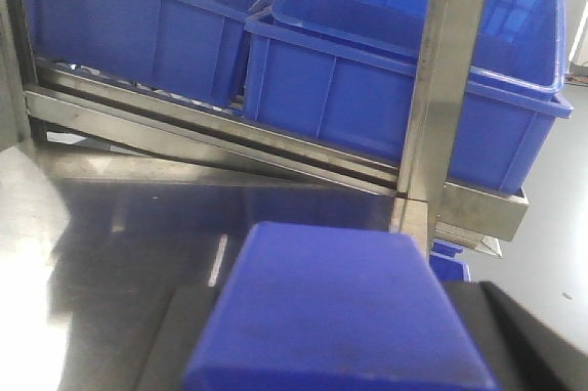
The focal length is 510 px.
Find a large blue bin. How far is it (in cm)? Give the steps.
Position in the image: (335, 340)
Endpoints: (204, 332), (465, 332)
Apparent span = 465 - 204 = 261 px
Physical span ≈ 3.8 cm
Distance = focal length * physical span / apparent span = 510 * 3.8 / 261 = 7.4 cm
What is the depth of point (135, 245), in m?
0.552
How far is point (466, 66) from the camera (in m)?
0.621
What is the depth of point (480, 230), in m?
0.762
